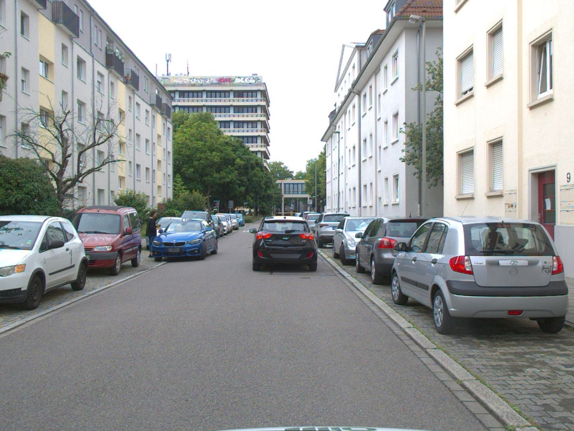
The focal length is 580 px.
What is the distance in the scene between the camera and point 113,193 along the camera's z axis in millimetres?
47109

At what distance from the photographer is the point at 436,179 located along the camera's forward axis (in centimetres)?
2423

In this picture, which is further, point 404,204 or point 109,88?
point 109,88

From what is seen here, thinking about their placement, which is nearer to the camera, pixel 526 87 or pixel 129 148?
pixel 526 87

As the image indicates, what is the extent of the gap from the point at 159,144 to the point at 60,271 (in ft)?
186

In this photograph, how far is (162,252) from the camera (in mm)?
19946

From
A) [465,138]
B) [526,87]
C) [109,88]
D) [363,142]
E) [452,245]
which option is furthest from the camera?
[109,88]

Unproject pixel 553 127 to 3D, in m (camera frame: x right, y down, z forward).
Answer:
(6.16, -1.94, 13.27)

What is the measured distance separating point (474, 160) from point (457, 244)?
463 inches

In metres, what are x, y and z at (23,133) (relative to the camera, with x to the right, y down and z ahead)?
(-14.01, -4.14, 31.08)

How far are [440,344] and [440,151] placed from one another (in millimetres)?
19587

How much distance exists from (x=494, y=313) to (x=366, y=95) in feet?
112

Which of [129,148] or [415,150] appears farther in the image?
[129,148]

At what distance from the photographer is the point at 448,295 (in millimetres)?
7321

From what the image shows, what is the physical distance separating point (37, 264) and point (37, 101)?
25.0m

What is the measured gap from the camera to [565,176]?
40.8 ft

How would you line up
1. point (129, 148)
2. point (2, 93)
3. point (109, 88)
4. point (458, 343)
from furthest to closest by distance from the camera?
point (129, 148) → point (109, 88) → point (2, 93) → point (458, 343)

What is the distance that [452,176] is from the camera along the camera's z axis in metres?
20.4

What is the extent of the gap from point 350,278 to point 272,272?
2.40m

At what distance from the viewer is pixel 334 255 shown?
2130cm

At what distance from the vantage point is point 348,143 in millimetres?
48273

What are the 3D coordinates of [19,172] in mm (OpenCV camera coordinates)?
(-10996, -1686, 24038)

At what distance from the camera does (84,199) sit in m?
40.2
